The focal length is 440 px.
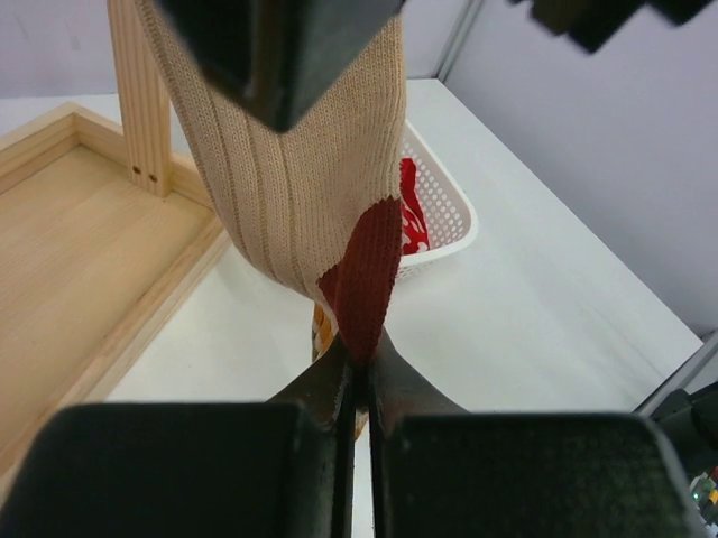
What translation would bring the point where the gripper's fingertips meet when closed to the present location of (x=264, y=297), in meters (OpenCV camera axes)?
(-0.108, 0.010, 0.329)

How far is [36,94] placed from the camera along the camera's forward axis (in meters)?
0.562

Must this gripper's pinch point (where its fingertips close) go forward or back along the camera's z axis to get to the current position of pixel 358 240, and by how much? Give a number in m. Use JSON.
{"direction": "back", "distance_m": 0.036}

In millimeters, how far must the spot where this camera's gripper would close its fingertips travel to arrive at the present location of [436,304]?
410

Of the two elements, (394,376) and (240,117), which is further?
(240,117)

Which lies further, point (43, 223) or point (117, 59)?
point (43, 223)

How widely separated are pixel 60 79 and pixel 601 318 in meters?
0.812

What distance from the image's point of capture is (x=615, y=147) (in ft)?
2.454

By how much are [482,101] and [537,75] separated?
131mm

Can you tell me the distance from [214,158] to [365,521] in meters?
0.348

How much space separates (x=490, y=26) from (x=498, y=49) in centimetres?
4.9

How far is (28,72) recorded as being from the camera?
1.791 ft

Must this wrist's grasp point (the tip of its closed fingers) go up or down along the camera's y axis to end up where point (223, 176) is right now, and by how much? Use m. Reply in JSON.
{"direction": "up", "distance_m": 0.048}

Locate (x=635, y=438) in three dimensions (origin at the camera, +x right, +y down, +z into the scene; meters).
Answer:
(0.020, 0.013, 0.033)

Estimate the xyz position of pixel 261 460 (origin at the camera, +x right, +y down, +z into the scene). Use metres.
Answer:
(-0.007, 0.014, 0.032)

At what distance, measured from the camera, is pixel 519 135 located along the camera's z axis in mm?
880

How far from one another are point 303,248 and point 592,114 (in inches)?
31.39

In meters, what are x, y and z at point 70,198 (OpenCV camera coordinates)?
(-0.319, -0.078, 0.470)

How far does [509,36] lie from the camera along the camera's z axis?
0.836 m

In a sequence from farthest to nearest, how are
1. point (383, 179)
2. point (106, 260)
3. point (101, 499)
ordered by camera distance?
1. point (106, 260)
2. point (383, 179)
3. point (101, 499)

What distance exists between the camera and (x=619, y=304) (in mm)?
663

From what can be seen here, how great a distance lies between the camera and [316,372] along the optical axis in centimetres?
9.6

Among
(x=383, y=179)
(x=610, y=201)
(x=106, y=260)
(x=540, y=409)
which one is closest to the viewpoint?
(x=383, y=179)

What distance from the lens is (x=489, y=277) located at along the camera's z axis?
60.9 cm

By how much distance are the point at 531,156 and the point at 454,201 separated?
404mm

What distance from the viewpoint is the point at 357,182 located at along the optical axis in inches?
4.72

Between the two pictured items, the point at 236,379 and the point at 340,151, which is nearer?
the point at 340,151
